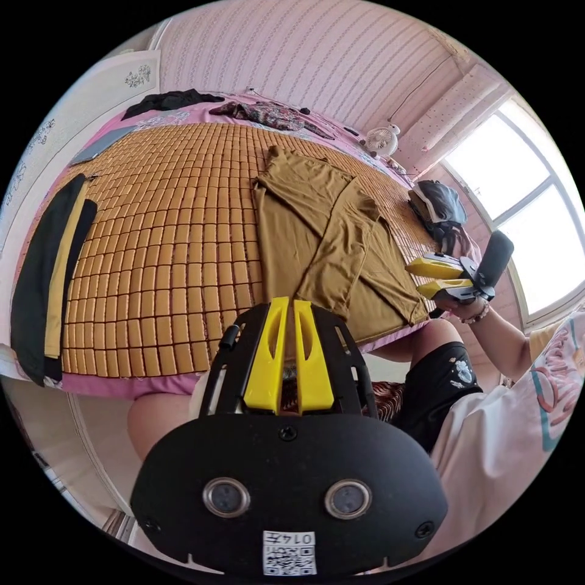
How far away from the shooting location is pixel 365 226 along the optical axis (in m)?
0.430

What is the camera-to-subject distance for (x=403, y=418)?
268mm

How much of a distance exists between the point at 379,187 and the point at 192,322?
0.856m

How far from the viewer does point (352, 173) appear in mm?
564

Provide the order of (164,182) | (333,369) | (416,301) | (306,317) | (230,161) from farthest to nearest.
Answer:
(416,301), (230,161), (164,182), (306,317), (333,369)

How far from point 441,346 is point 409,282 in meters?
0.200

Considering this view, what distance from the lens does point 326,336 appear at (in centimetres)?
9.0

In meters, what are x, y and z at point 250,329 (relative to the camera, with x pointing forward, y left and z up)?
(0.092, 0.024, -0.017)

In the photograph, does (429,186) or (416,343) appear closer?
(416,343)

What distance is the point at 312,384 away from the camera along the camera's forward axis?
2.64 inches

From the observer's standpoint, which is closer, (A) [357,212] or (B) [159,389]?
(B) [159,389]

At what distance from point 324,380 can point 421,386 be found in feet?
1.286

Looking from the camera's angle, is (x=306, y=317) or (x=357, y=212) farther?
(x=357, y=212)

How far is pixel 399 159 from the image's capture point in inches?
50.58

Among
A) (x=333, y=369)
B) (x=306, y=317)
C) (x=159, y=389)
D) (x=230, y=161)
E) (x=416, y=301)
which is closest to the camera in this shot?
(x=333, y=369)

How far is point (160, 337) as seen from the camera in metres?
0.177

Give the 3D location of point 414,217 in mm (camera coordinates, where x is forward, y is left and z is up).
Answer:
(670, -594, 404)

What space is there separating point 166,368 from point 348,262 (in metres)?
0.363

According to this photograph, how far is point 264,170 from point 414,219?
72.4 centimetres

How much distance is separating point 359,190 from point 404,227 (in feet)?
0.749

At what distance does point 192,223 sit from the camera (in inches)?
9.56

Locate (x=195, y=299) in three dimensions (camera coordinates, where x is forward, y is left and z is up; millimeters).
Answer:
(212, 134, -1)

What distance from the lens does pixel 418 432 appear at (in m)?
0.214
